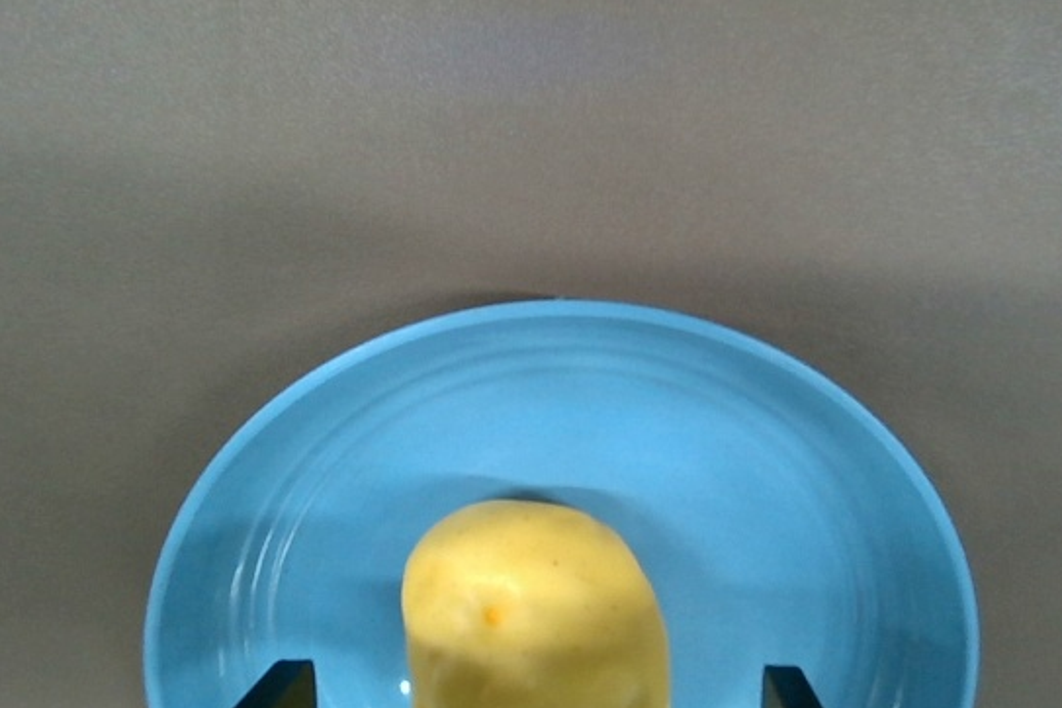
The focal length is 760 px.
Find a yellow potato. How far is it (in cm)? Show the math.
Pixel: (534, 687)
Opposite edges: (412, 698), (669, 674)
Apparent size = √((669 − 412)² + (698 − 674)²) = 258 px
Physical size ≈ 5.6 cm
Distance = focal length × physical size ÷ apparent size = 760 × 5.6 ÷ 258 = 16.5 cm
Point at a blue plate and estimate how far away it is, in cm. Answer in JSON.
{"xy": [787, 464], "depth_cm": 18.0}
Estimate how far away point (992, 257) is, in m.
0.174
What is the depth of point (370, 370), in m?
0.157
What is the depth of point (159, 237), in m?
0.166
